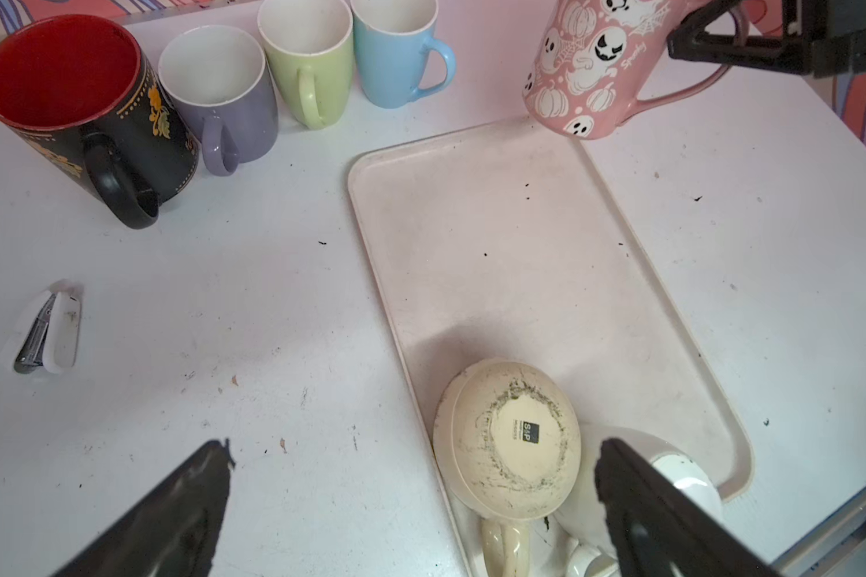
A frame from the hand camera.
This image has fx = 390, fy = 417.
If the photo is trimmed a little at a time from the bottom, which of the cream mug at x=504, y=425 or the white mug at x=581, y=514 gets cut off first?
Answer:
the white mug
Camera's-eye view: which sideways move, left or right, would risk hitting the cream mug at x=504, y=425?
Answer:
right
